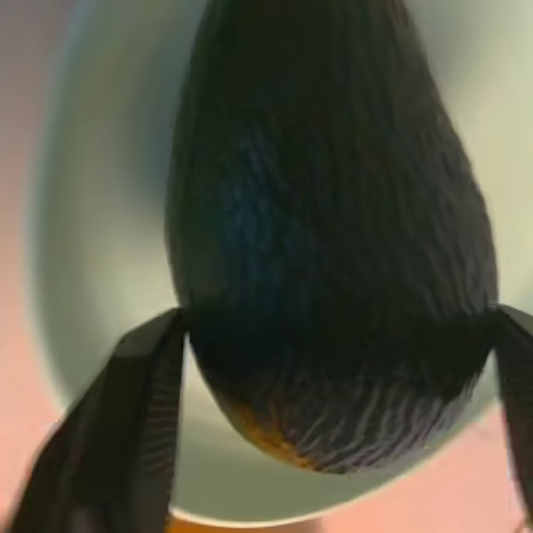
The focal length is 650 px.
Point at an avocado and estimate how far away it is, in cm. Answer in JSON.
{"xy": [330, 236], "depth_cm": 9.4}
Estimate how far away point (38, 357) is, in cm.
15.7
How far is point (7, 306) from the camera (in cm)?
14.6
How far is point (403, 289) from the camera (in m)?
0.097
